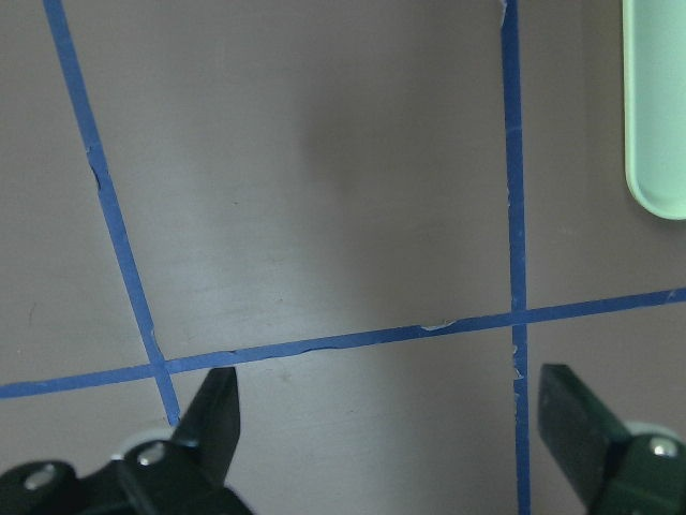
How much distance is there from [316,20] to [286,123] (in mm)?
57

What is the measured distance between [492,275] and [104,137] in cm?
24.6

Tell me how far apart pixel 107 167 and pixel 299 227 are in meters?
0.116

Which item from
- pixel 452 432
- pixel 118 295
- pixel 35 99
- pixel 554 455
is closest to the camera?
pixel 554 455

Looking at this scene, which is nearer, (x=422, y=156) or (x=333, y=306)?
(x=422, y=156)

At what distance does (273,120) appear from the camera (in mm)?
285

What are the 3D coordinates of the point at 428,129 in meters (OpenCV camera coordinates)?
(0.044, -0.073, 0.289)

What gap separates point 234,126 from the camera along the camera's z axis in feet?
0.937

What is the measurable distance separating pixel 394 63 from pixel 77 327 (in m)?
0.255

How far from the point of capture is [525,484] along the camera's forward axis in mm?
371

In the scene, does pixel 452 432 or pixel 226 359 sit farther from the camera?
pixel 452 432

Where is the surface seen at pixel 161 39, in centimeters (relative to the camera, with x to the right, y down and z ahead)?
(-10.3, -11.7, 27.0)

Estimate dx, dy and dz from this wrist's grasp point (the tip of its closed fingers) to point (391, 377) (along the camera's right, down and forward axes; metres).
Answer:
(0.016, 0.043, 0.180)

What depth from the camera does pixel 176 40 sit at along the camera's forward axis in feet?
0.888

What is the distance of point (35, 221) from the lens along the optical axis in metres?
0.298

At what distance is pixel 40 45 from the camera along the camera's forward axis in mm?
269

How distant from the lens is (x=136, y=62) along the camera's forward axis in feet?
0.897

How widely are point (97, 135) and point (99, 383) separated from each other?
16.3cm

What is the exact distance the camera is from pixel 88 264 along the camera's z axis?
30.8 centimetres

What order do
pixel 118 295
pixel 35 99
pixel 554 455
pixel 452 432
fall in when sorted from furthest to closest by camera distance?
pixel 452 432 → pixel 118 295 → pixel 35 99 → pixel 554 455

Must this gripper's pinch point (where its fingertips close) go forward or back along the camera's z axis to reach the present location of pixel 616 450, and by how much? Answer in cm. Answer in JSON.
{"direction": "back", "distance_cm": 5.3}

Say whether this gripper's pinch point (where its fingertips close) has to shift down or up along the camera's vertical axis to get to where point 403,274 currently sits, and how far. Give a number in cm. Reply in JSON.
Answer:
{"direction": "up", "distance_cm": 2.7}

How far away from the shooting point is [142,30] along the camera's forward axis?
26.9cm

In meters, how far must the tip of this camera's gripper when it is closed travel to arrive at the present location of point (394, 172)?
0.164

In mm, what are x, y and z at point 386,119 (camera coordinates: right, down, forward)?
(20, -78, 287)

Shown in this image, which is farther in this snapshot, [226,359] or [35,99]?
[226,359]

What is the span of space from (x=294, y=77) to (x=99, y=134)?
0.379ft
